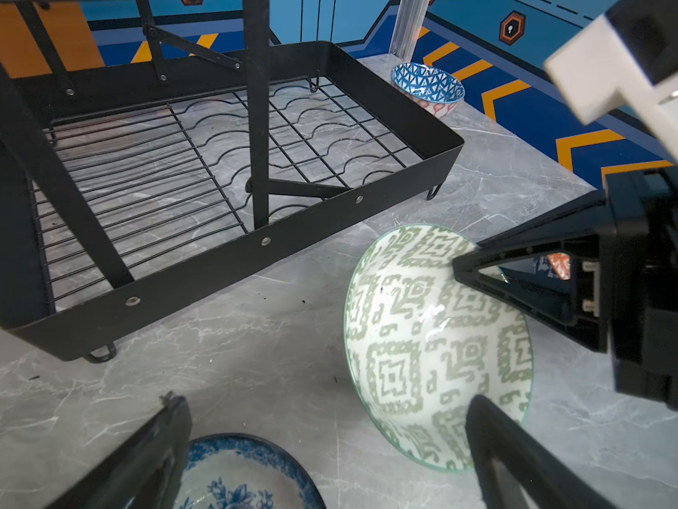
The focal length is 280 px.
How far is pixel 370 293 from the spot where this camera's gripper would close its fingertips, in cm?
10.2

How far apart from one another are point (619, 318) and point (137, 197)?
0.391m

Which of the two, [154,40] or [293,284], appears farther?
[154,40]

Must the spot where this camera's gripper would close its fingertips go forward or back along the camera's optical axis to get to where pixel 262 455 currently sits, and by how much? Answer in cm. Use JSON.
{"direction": "forward", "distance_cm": 6.2}

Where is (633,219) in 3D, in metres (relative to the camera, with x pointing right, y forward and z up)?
(0.123, 0.122, 0.014)

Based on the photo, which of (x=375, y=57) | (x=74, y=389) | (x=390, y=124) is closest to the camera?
(x=74, y=389)

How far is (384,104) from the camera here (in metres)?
0.398

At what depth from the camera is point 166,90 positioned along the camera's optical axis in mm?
354

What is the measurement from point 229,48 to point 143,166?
27.4 centimetres

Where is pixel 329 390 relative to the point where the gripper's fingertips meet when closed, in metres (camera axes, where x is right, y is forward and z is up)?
(-0.004, 0.131, -0.050)

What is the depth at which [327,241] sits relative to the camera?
0.309 metres

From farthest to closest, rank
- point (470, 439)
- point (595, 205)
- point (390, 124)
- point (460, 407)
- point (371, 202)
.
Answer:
1. point (390, 124)
2. point (371, 202)
3. point (460, 407)
4. point (595, 205)
5. point (470, 439)

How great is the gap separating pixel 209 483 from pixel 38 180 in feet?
0.561

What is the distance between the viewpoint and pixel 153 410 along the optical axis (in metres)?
0.199

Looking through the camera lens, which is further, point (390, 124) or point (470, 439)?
point (390, 124)

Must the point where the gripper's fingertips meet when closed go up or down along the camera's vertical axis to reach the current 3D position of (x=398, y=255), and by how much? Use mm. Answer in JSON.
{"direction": "up", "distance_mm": 49}

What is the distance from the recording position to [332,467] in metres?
0.200

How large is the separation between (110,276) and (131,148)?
0.236 metres

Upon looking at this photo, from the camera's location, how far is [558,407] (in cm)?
25.0

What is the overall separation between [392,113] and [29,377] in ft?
1.452

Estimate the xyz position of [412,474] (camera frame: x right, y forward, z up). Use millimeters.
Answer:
(52, 206, -145)

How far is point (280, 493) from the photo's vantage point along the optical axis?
0.165 meters

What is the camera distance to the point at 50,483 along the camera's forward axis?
170mm

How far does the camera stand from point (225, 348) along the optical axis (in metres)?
0.231

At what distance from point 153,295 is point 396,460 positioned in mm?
203

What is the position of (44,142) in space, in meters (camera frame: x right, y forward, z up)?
(-0.114, 0.106, 0.041)

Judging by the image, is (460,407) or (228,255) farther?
(228,255)
